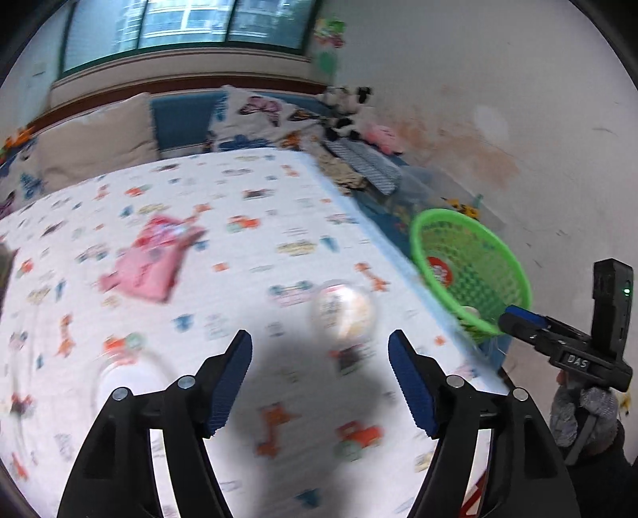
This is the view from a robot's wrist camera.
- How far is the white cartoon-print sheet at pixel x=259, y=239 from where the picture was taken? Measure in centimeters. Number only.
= 30.6
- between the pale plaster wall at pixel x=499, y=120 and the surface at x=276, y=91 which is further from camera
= surface at x=276, y=91
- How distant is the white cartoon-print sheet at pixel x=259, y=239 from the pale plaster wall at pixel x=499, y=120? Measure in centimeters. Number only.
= 105.8
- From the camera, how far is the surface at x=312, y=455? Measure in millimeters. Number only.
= 154
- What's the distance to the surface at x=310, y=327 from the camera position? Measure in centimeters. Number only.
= 23.8
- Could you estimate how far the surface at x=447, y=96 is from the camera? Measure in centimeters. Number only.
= 79.9
